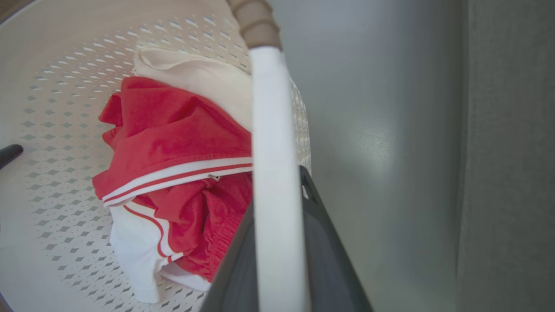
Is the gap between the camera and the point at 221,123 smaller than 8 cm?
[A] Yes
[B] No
B
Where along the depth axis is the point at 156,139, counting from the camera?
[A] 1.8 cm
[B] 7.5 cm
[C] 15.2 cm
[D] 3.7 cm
C
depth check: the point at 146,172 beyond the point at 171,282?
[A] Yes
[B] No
B
